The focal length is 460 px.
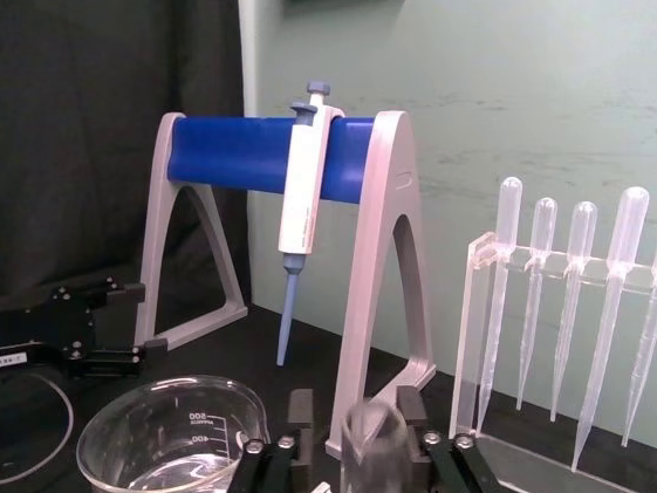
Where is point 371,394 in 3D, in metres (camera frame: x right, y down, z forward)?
(0.047, 0.162, 0.501)

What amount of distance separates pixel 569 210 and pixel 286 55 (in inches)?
22.89

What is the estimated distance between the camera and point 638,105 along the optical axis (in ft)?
1.887

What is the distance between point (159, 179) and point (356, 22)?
47.3cm

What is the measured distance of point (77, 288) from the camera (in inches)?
15.95

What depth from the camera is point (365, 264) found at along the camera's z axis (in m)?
0.358

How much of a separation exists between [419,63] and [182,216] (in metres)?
0.537

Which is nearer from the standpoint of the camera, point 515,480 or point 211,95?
point 515,480

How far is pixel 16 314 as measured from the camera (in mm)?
360

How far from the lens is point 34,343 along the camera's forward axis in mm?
342

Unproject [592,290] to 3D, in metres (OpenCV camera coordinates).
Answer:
(0.384, 0.065, 0.673)

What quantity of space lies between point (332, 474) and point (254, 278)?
82.6 centimetres

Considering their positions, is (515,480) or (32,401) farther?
(32,401)

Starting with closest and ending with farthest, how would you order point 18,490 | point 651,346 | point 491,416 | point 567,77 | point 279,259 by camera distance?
point 651,346, point 18,490, point 491,416, point 567,77, point 279,259

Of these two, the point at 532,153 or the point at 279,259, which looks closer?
the point at 532,153

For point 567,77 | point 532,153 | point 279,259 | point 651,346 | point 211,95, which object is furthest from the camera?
point 279,259

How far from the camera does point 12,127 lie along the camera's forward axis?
676 mm

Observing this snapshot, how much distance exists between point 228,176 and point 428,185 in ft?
1.396

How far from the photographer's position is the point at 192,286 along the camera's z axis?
747 millimetres

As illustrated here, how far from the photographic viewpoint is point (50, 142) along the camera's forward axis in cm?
71.9

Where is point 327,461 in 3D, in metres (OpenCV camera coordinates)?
(-0.001, 0.186, 0.392)

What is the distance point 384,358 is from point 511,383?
1.213 ft

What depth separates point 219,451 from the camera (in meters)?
0.293
